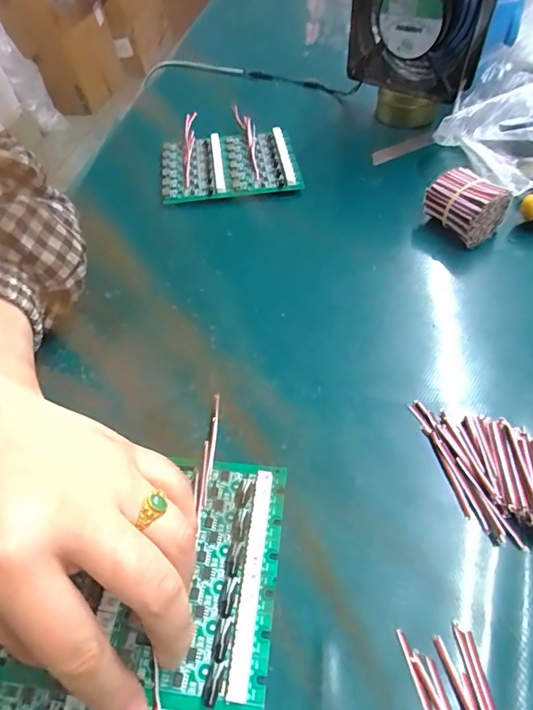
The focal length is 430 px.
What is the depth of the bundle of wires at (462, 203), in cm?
32.9
